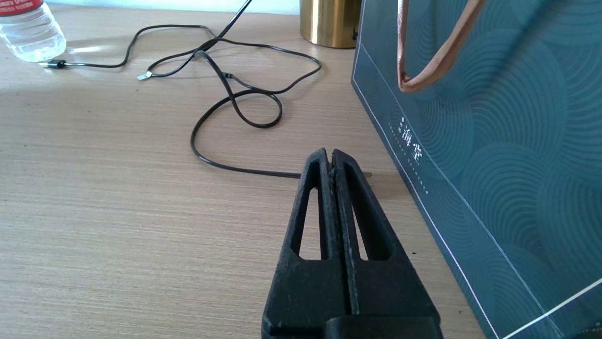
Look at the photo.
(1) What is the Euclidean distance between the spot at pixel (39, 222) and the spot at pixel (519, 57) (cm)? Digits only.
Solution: 33.0
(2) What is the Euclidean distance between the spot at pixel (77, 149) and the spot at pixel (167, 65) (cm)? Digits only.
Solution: 15.7
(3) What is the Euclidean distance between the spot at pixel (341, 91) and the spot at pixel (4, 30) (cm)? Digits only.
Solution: 40.4
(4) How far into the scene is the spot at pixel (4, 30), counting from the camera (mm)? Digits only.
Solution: 385
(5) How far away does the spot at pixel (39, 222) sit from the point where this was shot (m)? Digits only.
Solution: 0.248
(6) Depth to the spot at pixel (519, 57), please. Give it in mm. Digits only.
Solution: 148
